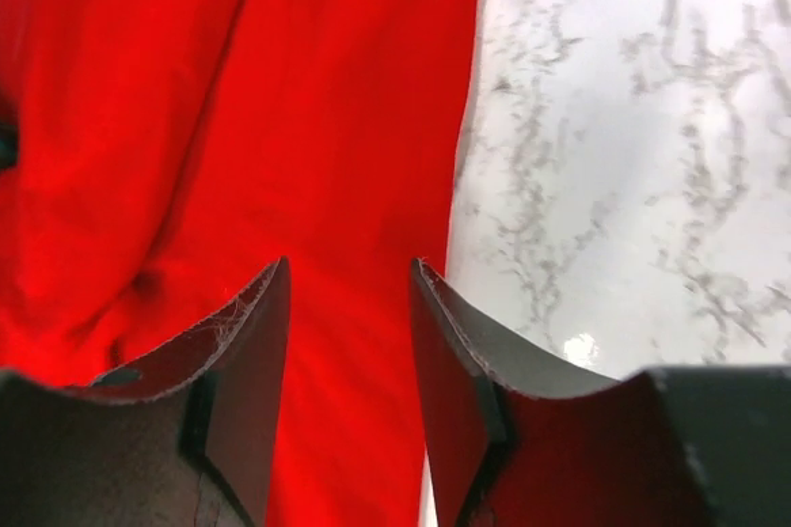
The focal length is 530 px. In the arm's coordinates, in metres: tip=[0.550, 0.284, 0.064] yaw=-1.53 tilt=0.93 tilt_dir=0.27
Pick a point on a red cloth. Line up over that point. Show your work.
Red cloth: at (225, 59)
Where the gripper would land: (382, 264)
Gap right in the image ~ -0.059 m
Gap up in the image ~ 0.076 m
Image right, in the arm's axes = (cos(yaw), sin(yaw)) = (cos(-1.53), sin(-1.53)) = (0.041, -0.999)
Image up, in the arm's axes = (-sin(yaw), cos(yaw)) = (0.999, 0.041)
Move = gap right * image right + gap up * image up = -0.059 * (0.041, -0.999) + 0.076 * (0.999, 0.041) = (0.074, 0.062) m
New position = tip + move = (0.550, 0.284) + (0.074, 0.062) = (0.624, 0.346) m
Length of the move = sqrt(0.074**2 + 0.062**2) = 0.097 m
Lined up before moving (within 0.02 m)? 0.097 >= 0.02, so no
